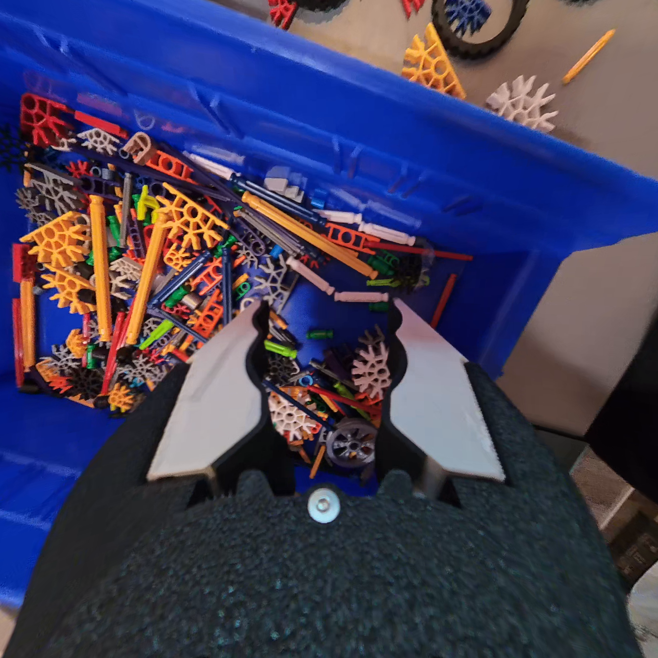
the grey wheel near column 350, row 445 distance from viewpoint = 19 centimeters
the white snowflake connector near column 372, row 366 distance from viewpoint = 18 centimeters
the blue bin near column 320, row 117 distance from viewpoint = 8 centimeters
